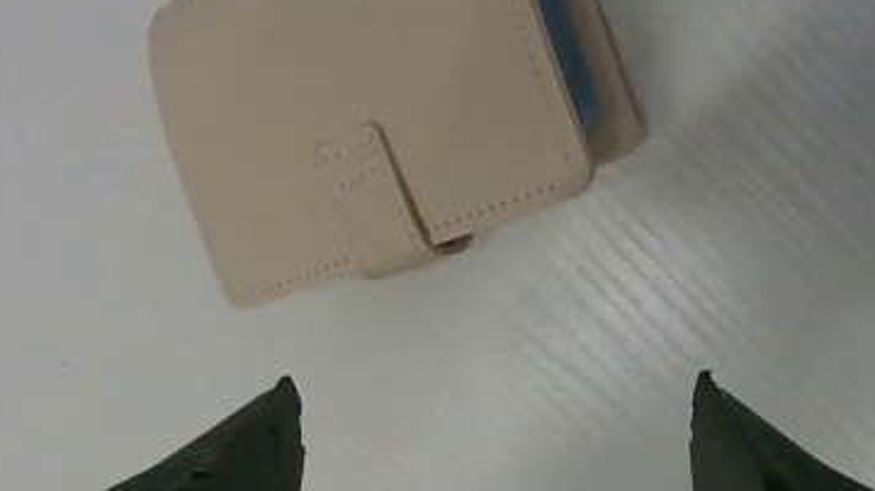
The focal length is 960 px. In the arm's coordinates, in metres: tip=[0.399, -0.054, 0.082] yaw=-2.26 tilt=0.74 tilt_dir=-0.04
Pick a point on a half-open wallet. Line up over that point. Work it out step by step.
Half-open wallet: pixel (390, 83)
Spot straight below the gripper: (651, 295)
Offset right in the picture ≈ -0.047 m
Offset up in the picture ≈ 0.044 m
Picture right, in the arm's axes = (cos(yaw), sin(yaw)) = (cos(-2.26), sin(-2.26)) = (-0.636, -0.772)
Picture up, in the arm's axes = (-sin(yaw), cos(yaw)) = (0.772, -0.636)
Move = offset right × picture right + offset up × picture up = -0.047 × (-0.636, -0.772) + 0.044 × (0.772, -0.636) = (0.064, 0.008) m
Target = tip + move = (0.399, -0.054) + (0.064, 0.008) = (0.463, -0.046) m
Length of the move = √(0.064² + 0.008²) = 0.064 m
Lined up before moving (within 0.02 m)? 0.064 ≥ 0.02, so no
